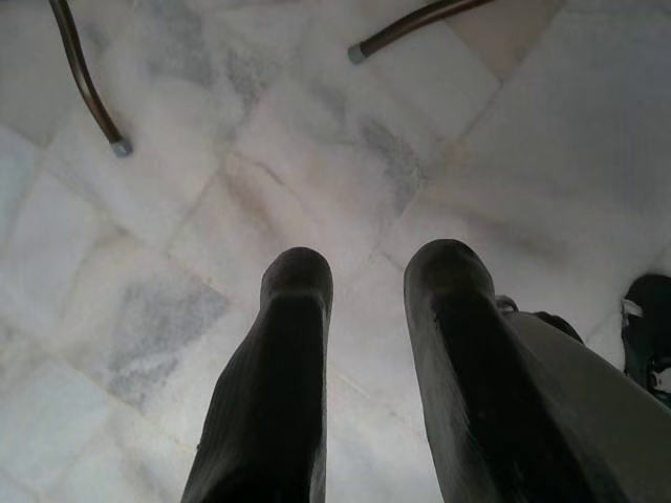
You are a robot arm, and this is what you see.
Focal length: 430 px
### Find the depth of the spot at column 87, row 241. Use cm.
66.7

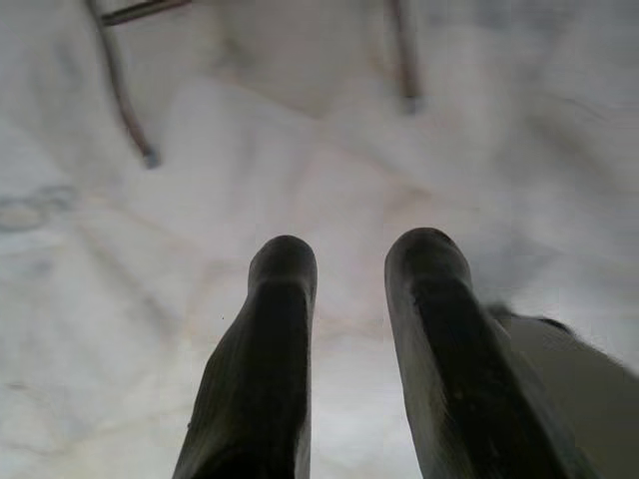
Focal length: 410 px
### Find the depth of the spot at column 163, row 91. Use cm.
74.6

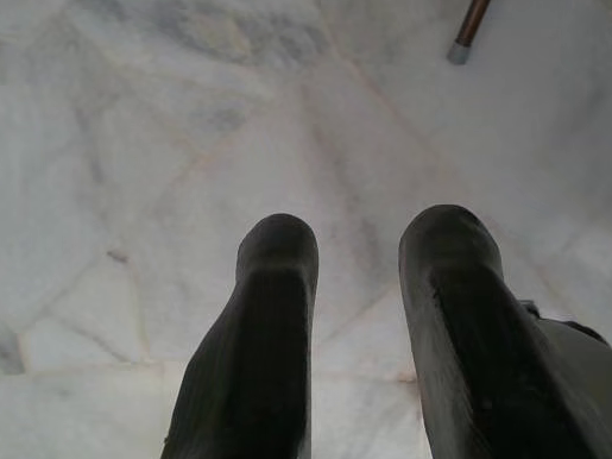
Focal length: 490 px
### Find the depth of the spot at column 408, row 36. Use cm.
60.7

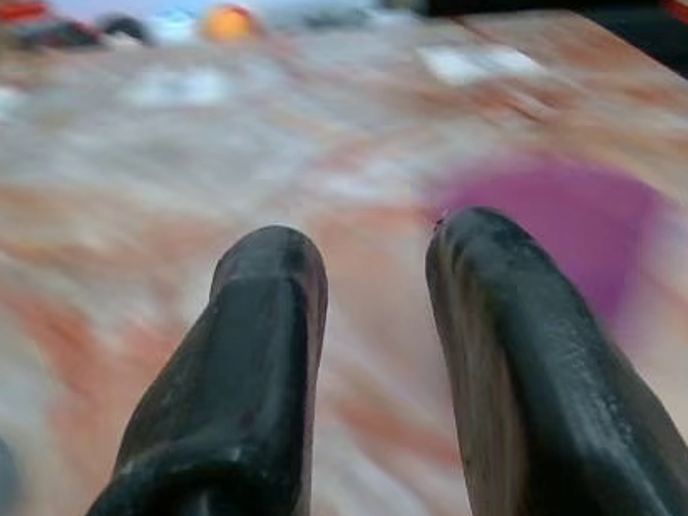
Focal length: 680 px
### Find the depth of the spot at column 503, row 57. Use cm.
77.9

